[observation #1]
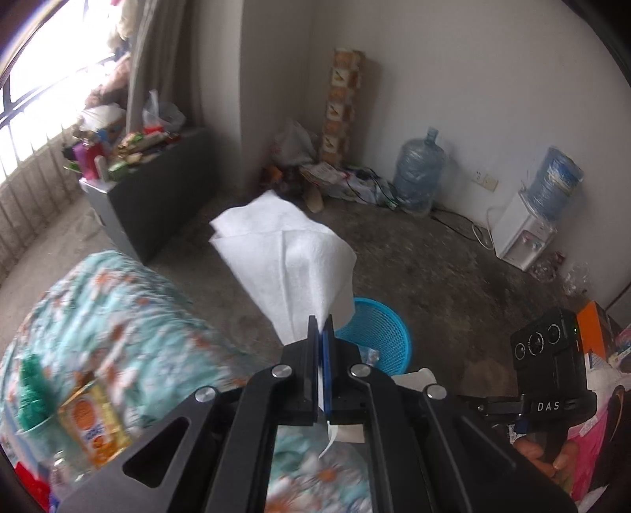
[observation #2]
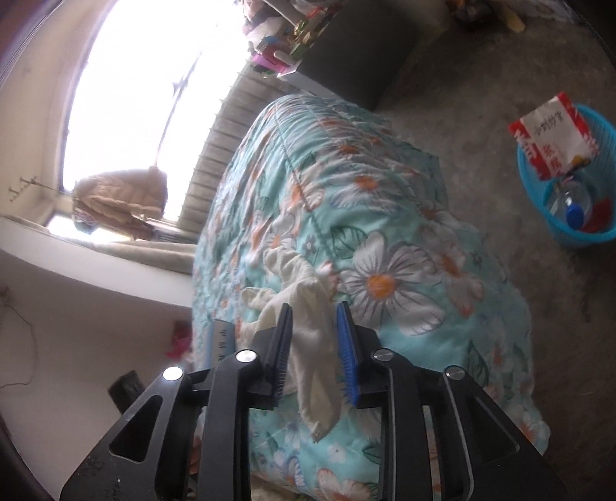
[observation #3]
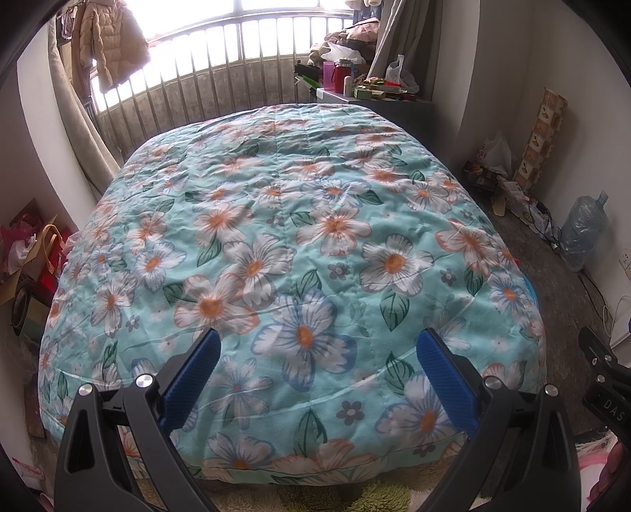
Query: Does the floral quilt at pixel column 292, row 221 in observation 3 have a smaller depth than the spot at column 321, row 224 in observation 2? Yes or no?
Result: No.
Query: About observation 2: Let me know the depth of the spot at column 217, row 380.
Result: 6.5 cm.
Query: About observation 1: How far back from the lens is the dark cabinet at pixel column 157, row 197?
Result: 82.9 cm.
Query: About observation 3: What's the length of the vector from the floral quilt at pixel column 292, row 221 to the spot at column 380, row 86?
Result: 117.0 cm.
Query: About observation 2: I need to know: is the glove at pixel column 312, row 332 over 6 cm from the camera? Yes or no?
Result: Yes.
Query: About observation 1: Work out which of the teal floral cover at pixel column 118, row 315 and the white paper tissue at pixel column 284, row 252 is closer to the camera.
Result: The white paper tissue.
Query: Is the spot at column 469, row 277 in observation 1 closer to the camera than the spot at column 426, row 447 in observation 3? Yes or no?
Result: No.
